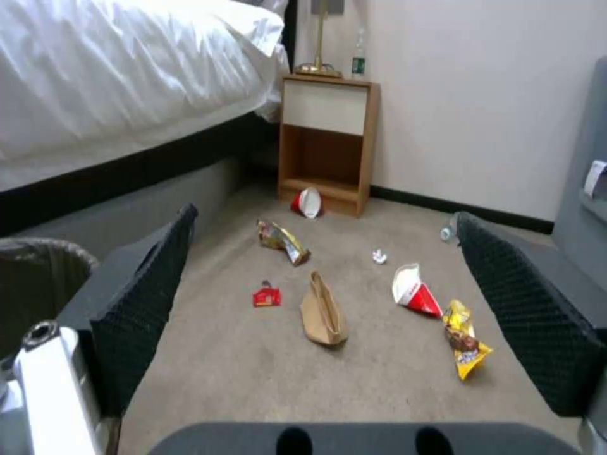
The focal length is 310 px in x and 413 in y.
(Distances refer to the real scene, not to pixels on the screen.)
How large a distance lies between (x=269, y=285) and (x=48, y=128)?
0.533 metres

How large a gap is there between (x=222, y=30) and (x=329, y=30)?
0.637m

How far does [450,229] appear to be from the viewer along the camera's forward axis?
122.6cm

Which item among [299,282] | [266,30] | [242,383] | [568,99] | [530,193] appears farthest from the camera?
[530,193]

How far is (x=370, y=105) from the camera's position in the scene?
3.984 feet

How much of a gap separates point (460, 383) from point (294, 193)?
940 mm

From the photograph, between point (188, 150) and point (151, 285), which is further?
point (188, 150)

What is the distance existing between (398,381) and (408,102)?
1064 millimetres

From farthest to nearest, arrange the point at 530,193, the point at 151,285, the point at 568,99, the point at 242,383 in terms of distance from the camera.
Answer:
the point at 530,193 → the point at 568,99 → the point at 242,383 → the point at 151,285

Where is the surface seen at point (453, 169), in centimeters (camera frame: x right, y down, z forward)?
(67.8, -19.3, 140.4)

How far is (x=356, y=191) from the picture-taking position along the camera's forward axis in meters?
1.371

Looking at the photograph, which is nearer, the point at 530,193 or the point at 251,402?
the point at 251,402

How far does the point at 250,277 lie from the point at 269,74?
0.568m

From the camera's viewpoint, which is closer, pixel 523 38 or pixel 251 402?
pixel 251 402

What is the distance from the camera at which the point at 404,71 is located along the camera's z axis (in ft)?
4.494

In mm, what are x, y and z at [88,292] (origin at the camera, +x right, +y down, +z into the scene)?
(-56, 13, 79)

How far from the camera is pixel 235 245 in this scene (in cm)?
102.4

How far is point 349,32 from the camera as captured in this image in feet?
4.619

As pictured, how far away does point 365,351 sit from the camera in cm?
66.9

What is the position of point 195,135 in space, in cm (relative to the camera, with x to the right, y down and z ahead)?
(-33.1, -20.7, 94.0)

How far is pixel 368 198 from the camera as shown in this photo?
1515mm

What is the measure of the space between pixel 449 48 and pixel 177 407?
137.4 centimetres

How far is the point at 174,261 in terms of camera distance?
4.09 inches
